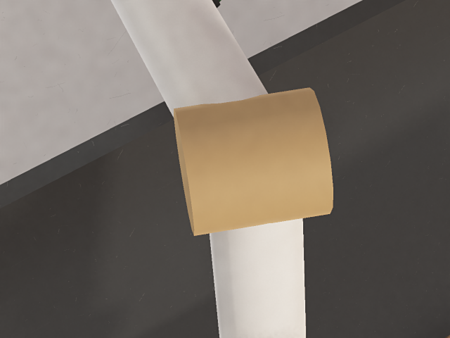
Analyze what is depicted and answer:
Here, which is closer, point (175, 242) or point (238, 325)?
point (238, 325)

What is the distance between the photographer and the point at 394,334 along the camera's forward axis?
7.021 ft

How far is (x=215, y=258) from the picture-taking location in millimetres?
1049

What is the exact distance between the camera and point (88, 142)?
125.6 centimetres

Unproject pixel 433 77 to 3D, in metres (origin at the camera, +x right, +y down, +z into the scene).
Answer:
(0.211, -0.093, 1.489)

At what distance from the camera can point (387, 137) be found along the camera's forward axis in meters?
1.548

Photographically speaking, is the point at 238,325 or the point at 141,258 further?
the point at 141,258

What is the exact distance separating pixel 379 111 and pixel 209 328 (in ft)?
1.234

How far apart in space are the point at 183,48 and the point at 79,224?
1.137 feet

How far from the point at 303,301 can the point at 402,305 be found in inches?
38.54

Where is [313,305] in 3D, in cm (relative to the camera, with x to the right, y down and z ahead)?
(11.1, 17.1, 184.8)

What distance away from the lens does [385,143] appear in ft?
5.112

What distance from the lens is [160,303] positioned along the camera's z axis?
5.171 ft

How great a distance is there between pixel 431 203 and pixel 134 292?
0.442 metres

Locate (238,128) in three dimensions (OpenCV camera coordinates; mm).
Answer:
(8, -26, 959)

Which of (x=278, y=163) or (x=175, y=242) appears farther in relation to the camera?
(x=175, y=242)

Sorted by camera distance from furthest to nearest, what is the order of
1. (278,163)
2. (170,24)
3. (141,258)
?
(141,258) → (170,24) → (278,163)

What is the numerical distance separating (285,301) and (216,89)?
0.170 metres

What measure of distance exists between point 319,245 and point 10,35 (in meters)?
1.101

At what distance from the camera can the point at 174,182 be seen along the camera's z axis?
1.363 m

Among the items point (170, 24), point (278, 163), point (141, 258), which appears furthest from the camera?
point (141, 258)

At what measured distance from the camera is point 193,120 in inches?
38.01

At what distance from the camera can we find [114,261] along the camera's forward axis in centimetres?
142.9
